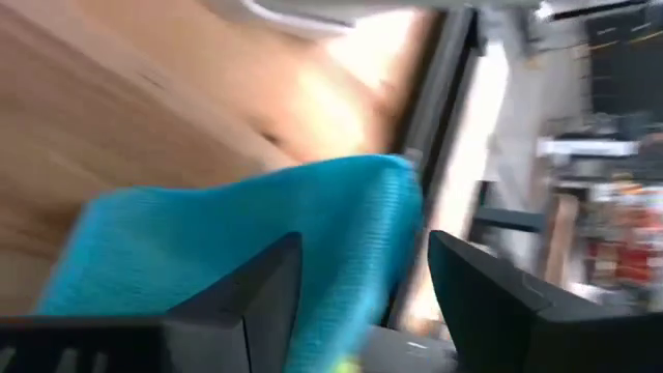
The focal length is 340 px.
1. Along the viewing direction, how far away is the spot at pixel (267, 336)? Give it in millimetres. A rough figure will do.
The depth is 70 millimeters.
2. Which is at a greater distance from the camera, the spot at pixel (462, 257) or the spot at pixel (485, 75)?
That would be the spot at pixel (485, 75).
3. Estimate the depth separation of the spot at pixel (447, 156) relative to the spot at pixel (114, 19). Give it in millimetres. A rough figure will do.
The spot at pixel (447, 156) is 217 millimeters farther back.
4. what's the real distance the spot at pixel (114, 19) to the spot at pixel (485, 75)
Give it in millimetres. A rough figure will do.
Around 374 millimeters, point to point.
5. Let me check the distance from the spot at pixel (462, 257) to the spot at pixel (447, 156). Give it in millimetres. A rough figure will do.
Estimated: 267 millimeters.
